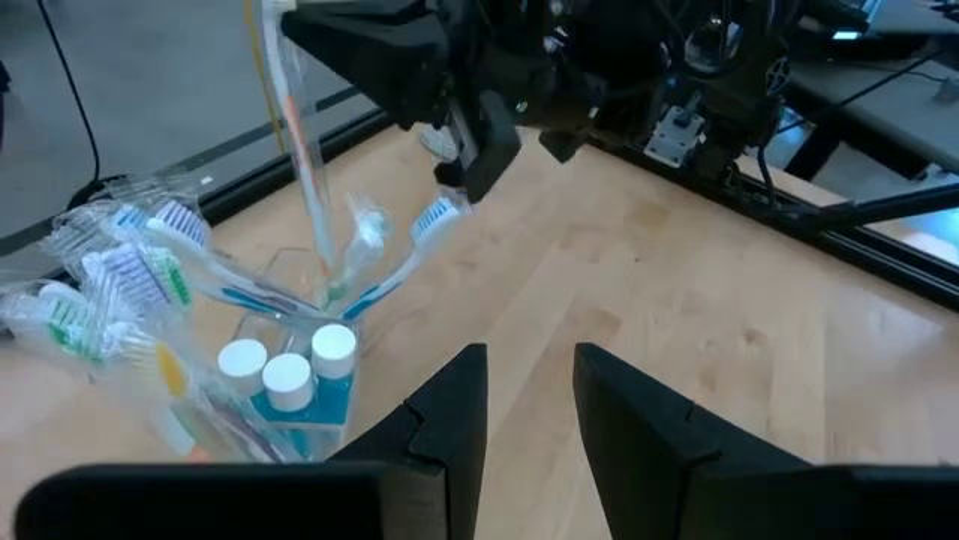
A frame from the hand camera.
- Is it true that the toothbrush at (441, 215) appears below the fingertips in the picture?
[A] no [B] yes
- [A] no
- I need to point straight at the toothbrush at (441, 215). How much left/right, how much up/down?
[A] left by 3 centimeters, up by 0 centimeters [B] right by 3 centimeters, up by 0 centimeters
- [A] left by 3 centimeters, up by 0 centimeters
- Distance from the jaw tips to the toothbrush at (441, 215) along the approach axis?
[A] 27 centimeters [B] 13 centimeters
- [B] 13 centimeters
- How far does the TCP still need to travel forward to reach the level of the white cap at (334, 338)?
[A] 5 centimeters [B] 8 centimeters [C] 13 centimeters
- [C] 13 centimeters
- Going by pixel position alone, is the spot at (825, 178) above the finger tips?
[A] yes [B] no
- [A] yes
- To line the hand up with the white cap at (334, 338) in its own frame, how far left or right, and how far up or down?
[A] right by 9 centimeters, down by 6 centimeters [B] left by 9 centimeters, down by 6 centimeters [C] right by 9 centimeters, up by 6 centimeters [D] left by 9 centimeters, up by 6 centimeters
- [B] left by 9 centimeters, down by 6 centimeters
